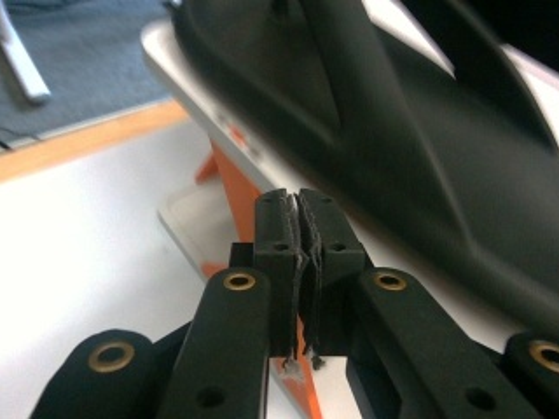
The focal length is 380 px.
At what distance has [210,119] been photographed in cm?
18.3

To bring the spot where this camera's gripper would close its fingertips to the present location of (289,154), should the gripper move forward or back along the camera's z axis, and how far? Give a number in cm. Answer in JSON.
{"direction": "forward", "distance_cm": 5.7}

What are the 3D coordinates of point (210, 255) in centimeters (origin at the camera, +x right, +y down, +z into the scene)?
(-5.9, 3.9, 32.1)

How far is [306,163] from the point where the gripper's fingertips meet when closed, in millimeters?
60

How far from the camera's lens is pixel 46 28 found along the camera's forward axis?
4.821 feet

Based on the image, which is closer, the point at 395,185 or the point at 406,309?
the point at 406,309

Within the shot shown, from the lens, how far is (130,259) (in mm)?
315

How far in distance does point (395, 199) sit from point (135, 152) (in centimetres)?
30.9

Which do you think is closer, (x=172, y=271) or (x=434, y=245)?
(x=434, y=245)

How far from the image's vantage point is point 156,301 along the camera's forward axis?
11.77 inches

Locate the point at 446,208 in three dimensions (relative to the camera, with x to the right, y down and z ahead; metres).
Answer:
(0.062, 0.000, 0.146)

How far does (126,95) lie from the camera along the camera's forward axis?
1.334 m

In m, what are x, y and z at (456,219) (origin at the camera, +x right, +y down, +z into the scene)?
(0.066, 0.004, 0.145)

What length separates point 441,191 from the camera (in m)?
0.146

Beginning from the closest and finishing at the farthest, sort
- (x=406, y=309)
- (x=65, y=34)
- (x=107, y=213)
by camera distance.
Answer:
(x=406, y=309) < (x=107, y=213) < (x=65, y=34)

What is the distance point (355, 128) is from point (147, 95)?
4.457 feet

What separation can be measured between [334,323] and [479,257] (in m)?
0.085

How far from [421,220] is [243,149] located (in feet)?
0.270

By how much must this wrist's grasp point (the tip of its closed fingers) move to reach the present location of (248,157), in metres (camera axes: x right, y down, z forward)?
(-0.017, -0.031, 0.059)

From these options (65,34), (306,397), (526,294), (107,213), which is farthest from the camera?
(65,34)

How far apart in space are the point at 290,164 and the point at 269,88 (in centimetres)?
3.6

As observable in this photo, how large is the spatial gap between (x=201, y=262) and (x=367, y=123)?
0.671 feet

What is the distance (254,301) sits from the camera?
68 millimetres

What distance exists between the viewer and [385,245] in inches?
5.98

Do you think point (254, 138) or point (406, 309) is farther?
point (254, 138)

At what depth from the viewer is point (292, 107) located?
16.6 centimetres

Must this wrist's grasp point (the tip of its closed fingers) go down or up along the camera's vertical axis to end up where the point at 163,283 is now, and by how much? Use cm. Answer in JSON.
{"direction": "down", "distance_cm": 5.4}
